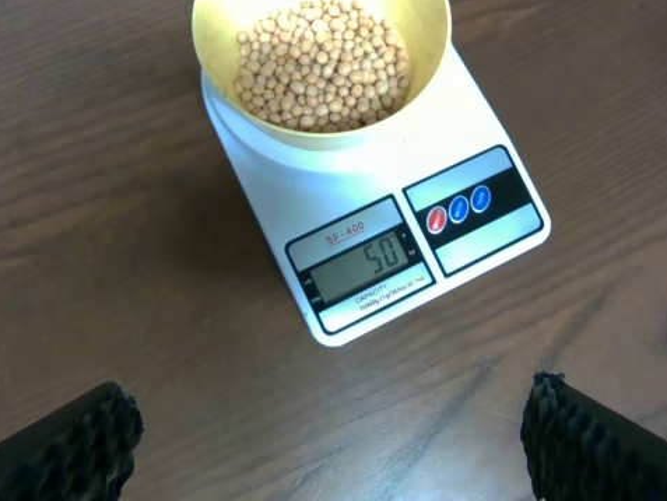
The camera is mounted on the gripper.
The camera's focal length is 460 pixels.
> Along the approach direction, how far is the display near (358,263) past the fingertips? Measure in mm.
149
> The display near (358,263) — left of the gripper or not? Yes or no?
No.
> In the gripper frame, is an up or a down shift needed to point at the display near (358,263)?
down
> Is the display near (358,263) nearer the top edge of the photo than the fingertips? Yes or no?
Yes.
